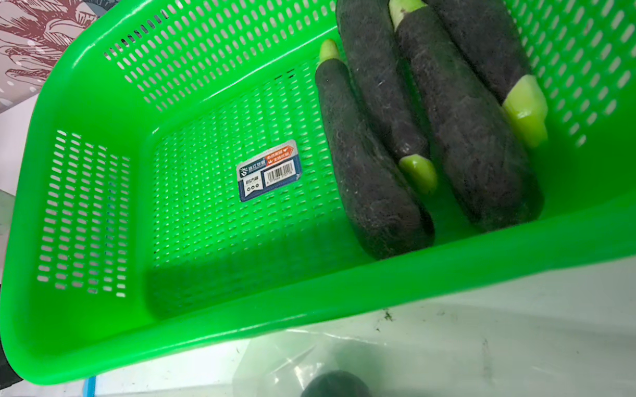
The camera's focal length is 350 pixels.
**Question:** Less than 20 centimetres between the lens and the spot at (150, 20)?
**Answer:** no

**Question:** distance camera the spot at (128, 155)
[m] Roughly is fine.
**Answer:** 0.33 metres

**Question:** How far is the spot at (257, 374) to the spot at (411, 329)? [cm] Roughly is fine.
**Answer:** 10 centimetres

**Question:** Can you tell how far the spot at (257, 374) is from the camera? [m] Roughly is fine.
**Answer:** 0.23 metres

